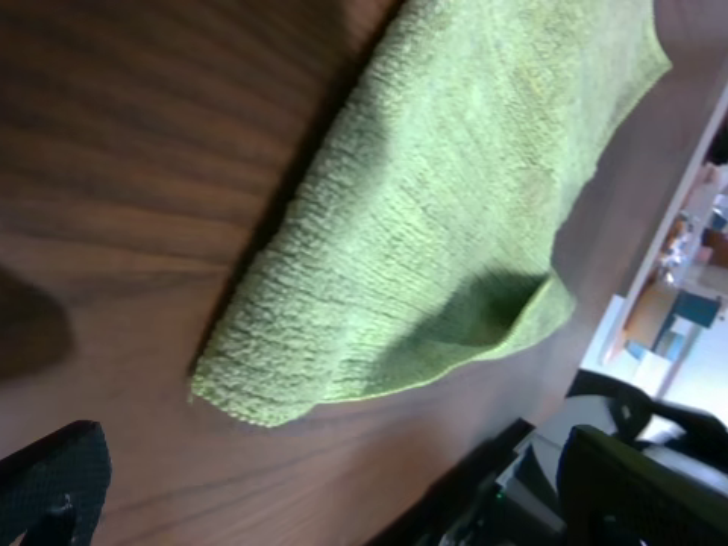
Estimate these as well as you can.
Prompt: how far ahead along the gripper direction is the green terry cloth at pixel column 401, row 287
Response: About 10cm along the axis.

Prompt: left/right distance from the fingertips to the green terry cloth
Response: That's 3cm to the right.

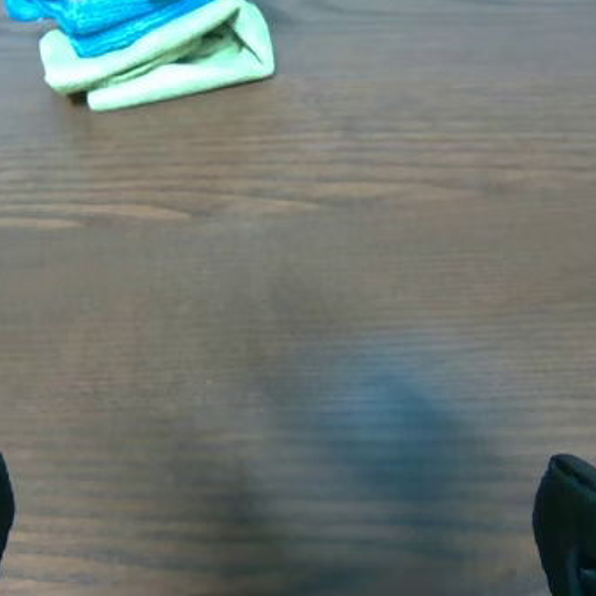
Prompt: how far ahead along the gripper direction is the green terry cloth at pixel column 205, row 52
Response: About 35cm along the axis.

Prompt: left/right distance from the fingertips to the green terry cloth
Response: That's 4cm to the left.

